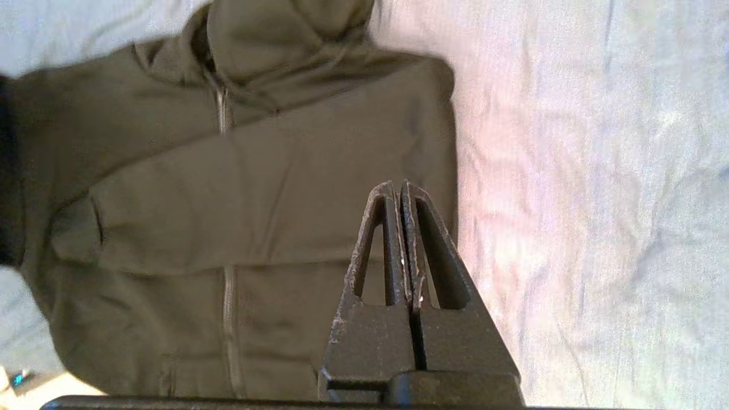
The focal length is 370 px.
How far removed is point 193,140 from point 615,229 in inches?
20.76

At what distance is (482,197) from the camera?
0.448m

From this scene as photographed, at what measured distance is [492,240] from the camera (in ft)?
1.462

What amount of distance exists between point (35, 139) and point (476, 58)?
590mm

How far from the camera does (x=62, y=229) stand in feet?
1.586

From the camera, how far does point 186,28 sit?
0.420 meters

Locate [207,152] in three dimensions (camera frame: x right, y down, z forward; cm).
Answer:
(-20.1, -6.7, 46.0)

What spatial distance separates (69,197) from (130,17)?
0.264 meters

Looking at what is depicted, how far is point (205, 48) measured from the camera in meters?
0.438

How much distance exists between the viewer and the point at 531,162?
442 mm

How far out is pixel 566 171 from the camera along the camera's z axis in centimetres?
43.6

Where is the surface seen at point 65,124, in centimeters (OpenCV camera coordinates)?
(-40.1, -10.8, 48.3)

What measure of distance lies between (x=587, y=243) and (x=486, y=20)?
0.296 metres

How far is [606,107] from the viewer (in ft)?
1.418

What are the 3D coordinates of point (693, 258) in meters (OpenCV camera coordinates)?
(0.378, 0.061, 0.419)

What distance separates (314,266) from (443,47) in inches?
12.39

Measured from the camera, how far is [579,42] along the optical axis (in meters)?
0.438

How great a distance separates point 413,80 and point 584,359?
15.00 inches
